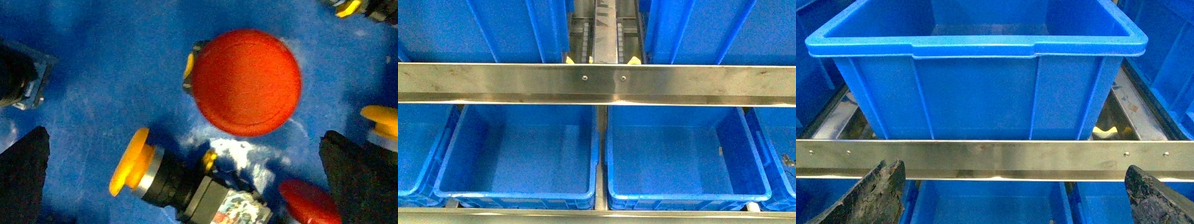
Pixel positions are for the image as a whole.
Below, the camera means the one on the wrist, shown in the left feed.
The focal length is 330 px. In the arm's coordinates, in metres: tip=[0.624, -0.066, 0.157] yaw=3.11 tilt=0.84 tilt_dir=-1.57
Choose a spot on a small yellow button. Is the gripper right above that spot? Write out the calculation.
Small yellow button: pixel (132, 163)
Spot straight below the gripper: (170, 150)
Error right in the picture: about -0.019 m
Error up in the picture: about -0.007 m
Picture right, in the arm's axes = (cos(yaw), sin(yaw)) = (cos(3.11), sin(3.11)) = (-1.000, 0.032)
Picture up, in the arm's axes = (-sin(yaw), cos(yaw)) = (-0.032, -1.000)
Move = error right * picture right + error up * picture up = -0.019 * (-1.000, 0.032) + (-0.007) * (-0.032, -1.000) = (0.019, 0.006) m
Goal = tip + move = (0.624, -0.066) + (0.019, 0.006) = (0.643, -0.060) m
Distance to move = sqrt(0.019^2 + 0.006^2) = 0.01992 m
Lined up (within 0.02 m)? 0.01992 < 0.02, so yes
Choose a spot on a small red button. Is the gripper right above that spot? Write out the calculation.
Small red button: pixel (310, 205)
Spot straight below the gripper: (170, 150)
Error right in the picture: about 0.066 m
Error up in the picture: about -0.025 m
Picture right, in the arm's axes = (cos(yaw), sin(yaw)) = (cos(3.11), sin(3.11)) = (-1.000, 0.032)
Picture up, in the arm's axes = (-sin(yaw), cos(yaw)) = (-0.032, -1.000)
Move = error right * picture right + error up * picture up = 0.066 * (-1.000, 0.032) + (-0.025) * (-0.032, -1.000) = (-0.065, 0.027) m
Goal = tip + move = (0.624, -0.066) + (-0.065, 0.027) = (0.559, -0.039) m
Distance to move = sqrt((-0.065)^2 + 0.027^2) = 0.070 m
Lined up (within 0.02 m)? 0.070 >= 0.02, so no
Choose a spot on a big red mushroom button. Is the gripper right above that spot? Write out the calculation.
Big red mushroom button: pixel (245, 83)
Spot straight below the gripper: (170, 150)
Error right in the picture: about 0.023 m
Error up in the picture: about 0.020 m
Picture right, in the arm's axes = (cos(yaw), sin(yaw)) = (cos(3.11), sin(3.11)) = (-1.000, 0.032)
Picture up, in the arm's axes = (-sin(yaw), cos(yaw)) = (-0.032, -1.000)
Move = error right * picture right + error up * picture up = 0.023 * (-1.000, 0.032) + 0.020 * (-0.032, -1.000) = (-0.024, -0.019) m
Goal = tip + move = (0.624, -0.066) + (-0.024, -0.019) = (0.600, -0.085) m
Distance to move = sqrt((-0.024)^2 + (-0.019)^2) = 0.031 m
Lined up (within 0.02 m)? 0.031 >= 0.02, so no
